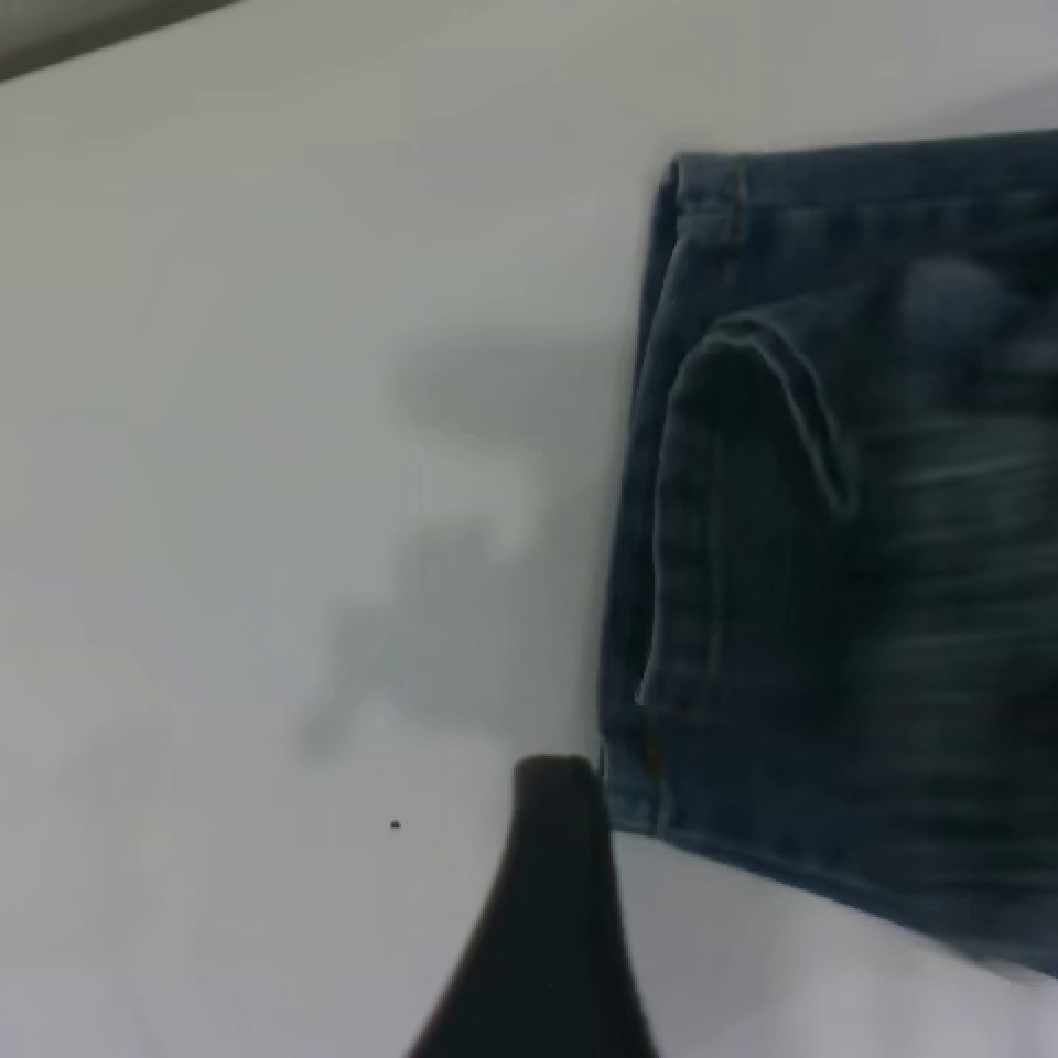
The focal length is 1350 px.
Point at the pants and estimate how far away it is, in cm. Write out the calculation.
Location: (871, 552)
Edge pixels: (856, 148), (856, 907)
Span in the image = 907 − 148 = 759 px
Physical span ≈ 20.1 cm
Distance = focal length × physical span / span in the image = 1350 × 20.1 / 759 = 35.8 cm
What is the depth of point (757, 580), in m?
0.357
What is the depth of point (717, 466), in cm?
36.2
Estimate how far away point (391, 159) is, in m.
0.382
